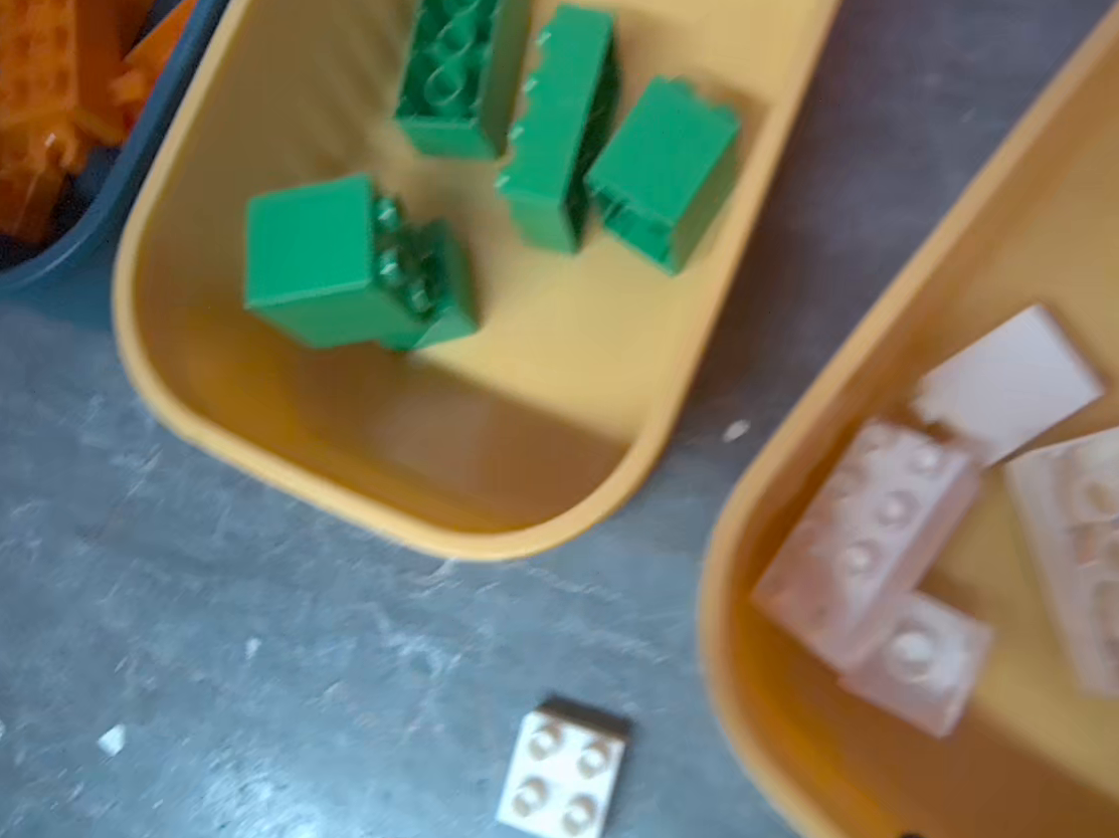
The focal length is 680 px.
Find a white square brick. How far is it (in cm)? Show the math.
Position in the image: (566, 784)
Edges: (510, 758), (615, 788)
Span in pixels = √((615 - 510)² + (788 - 758)²) = 109 px
Real span ≈ 3.4 cm
Distance from the camera = focal length · real span / span in pixels = 680 · 3.4 / 109 = 21.2 cm
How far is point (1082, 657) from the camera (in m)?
0.191
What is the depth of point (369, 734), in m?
0.226
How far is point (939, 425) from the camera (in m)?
0.210
